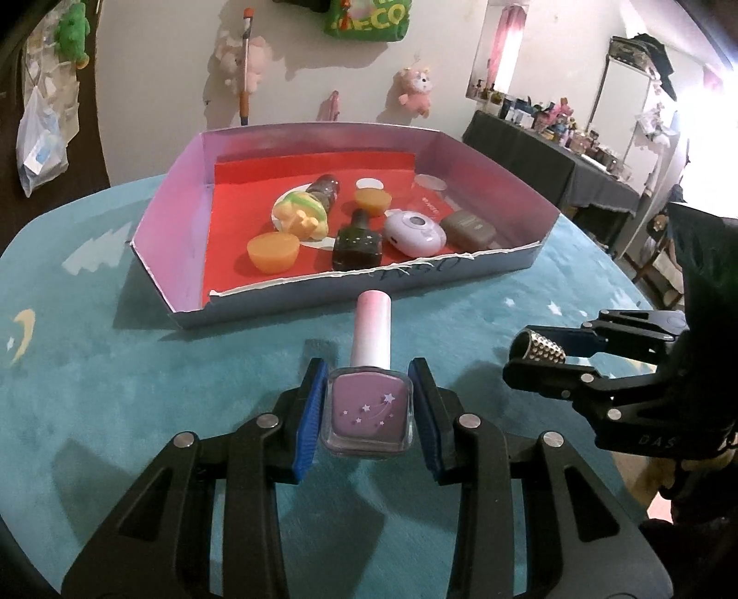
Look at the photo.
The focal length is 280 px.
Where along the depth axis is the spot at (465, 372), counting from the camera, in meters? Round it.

0.16

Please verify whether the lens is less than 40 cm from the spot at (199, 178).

yes

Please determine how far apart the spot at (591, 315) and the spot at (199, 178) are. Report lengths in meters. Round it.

0.42

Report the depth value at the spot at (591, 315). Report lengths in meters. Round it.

0.22

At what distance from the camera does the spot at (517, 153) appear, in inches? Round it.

42

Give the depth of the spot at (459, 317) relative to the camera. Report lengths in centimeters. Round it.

20

